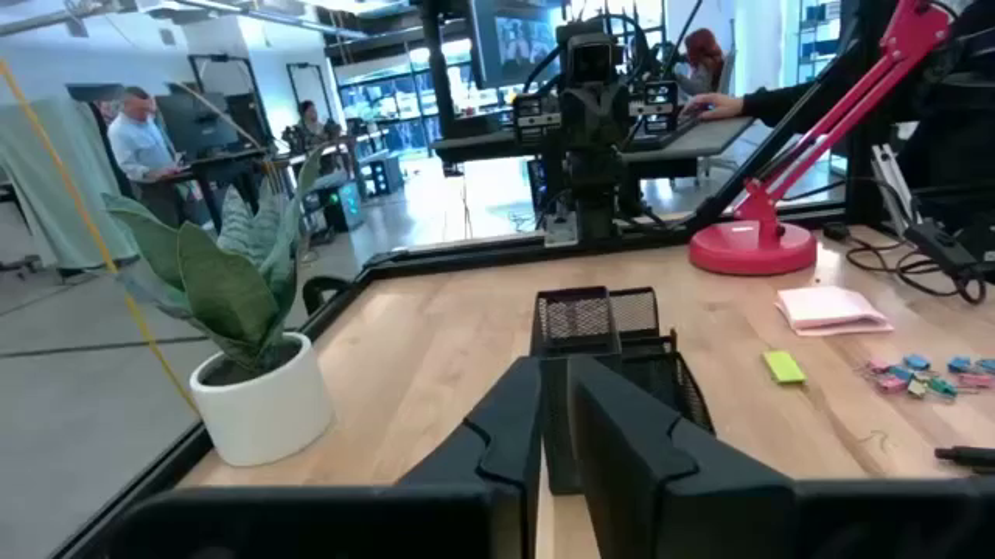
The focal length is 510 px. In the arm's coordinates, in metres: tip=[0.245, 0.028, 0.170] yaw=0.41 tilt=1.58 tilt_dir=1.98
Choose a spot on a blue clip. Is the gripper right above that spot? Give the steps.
Blue clip: pixel (913, 359)
Where the gripper would land: below the picture
Error right in the picture ~ 0.285 m
Error up in the picture ~ 0.248 m
Picture right, in the arm's axes = (cos(yaw), sin(yaw)) = (cos(0.41), sin(0.41)) = (0.917, 0.399)
Picture up, in the arm's axes = (-sin(yaw), cos(yaw)) = (-0.399, 0.917)
Move = error right * picture right + error up * picture up = 0.285 * (0.917, 0.399) + 0.248 * (-0.399, 0.917) = (0.162, 0.341) m
New position = tip + move = (0.245, 0.028) + (0.162, 0.341) = (0.407, 0.369) m
Length of the move = sqrt(0.162**2 + 0.341**2) = 0.378 m
Lined up (within 0.02 m)? 0.378 >= 0.02, so no
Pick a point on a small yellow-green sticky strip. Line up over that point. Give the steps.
Small yellow-green sticky strip: pixel (785, 370)
Where the gripper would land: below the picture
Error right in the picture ~ 0.193 m
Error up in the picture ~ 0.258 m
Picture right, in the arm's axes = (cos(yaw), sin(yaw)) = (cos(0.41), sin(0.41)) = (0.917, 0.399)
Picture up, in the arm's axes = (-sin(yaw), cos(yaw)) = (-0.399, 0.917)
Move = error right * picture right + error up * picture up = 0.193 * (0.917, 0.399) + 0.258 * (-0.399, 0.917) = (0.074, 0.314) m
New position = tip + move = (0.245, 0.028) + (0.074, 0.314) = (0.319, 0.342) m
Length of the move = sqrt(0.074**2 + 0.314**2) = 0.323 m
Lined up before moving (within 0.02 m)? 0.323 >= 0.02, so no
